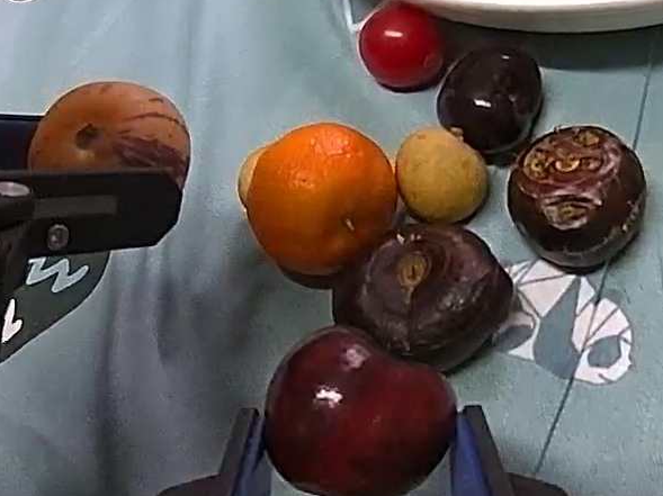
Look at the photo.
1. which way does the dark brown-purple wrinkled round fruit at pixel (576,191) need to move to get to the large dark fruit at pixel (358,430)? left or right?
left
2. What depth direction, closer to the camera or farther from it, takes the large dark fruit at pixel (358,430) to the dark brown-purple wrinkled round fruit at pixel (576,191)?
farther
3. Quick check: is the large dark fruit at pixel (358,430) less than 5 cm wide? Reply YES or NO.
YES
